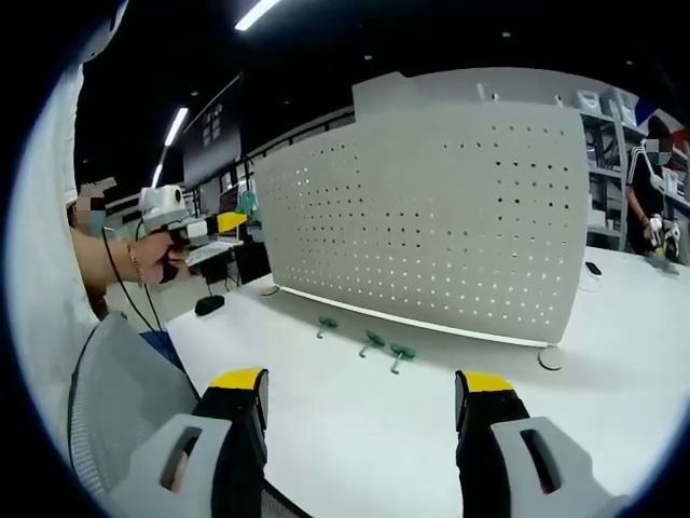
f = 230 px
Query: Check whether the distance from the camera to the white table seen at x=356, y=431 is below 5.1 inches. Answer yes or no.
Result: No
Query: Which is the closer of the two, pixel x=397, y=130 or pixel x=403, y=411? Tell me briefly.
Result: Closer: pixel x=403, y=411
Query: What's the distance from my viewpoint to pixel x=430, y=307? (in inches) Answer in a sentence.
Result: Pixel x=430, y=307 sits about 15.1 inches away.
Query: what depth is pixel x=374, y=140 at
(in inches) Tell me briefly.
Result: 13.2 inches or so.
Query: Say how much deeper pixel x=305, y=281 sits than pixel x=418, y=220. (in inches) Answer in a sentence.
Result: The gap is 8.5 inches.
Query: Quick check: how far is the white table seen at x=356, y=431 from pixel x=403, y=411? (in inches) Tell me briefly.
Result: roughly 2.5 inches
